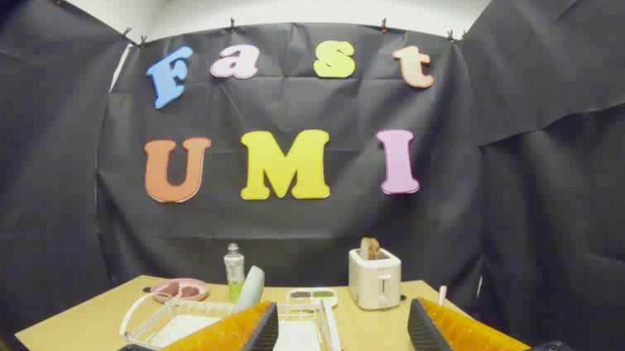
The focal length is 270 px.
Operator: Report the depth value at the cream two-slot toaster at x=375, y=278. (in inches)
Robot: ~26.8 inches
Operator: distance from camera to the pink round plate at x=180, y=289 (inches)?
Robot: ~31.2 inches
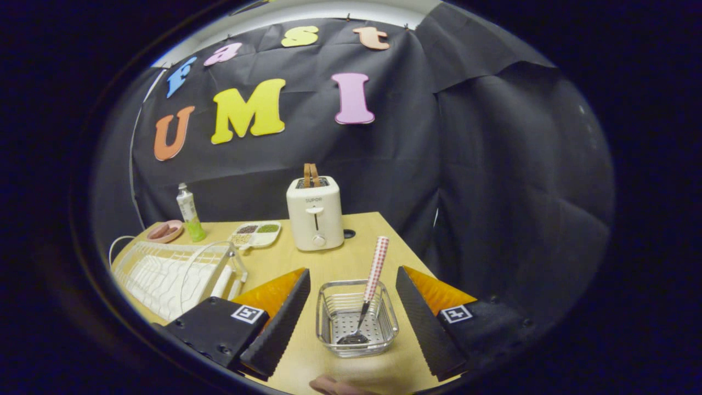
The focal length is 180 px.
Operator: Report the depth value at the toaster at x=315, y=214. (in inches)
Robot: ~15.1 inches
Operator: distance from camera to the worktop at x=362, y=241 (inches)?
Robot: ~19.5 inches
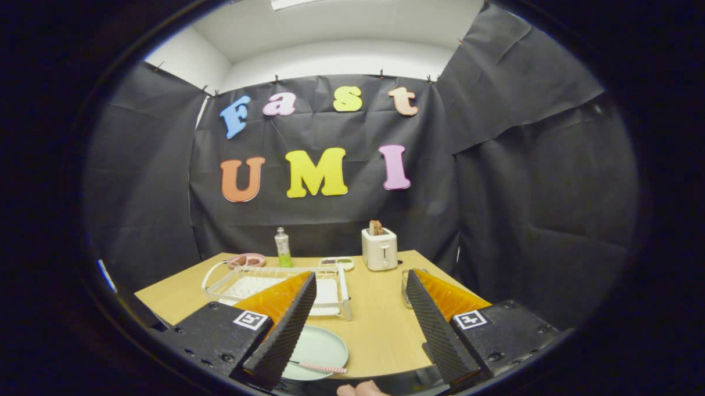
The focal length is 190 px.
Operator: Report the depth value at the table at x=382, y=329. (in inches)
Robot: ~12.7 inches
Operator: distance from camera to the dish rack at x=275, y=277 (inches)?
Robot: ~24.9 inches
